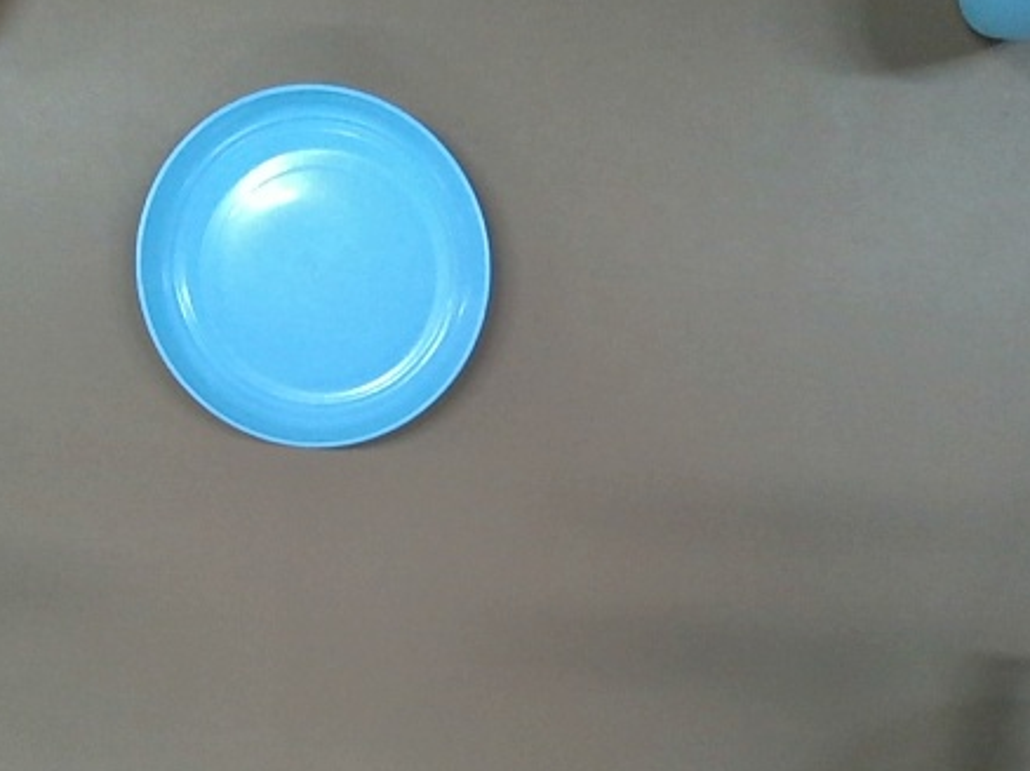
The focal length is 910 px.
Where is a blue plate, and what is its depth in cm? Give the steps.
Location: (313, 238)
Opposite edges: (312, 85), (312, 445)
Span in the image = 445 - 85 = 360 px
Actual span ≈ 20.0 cm
Distance = focal length × actual span / span in the image = 910 × 20.0 / 360 = 50.6 cm
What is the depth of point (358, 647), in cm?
58.4
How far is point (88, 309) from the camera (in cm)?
54.1
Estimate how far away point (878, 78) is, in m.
0.497
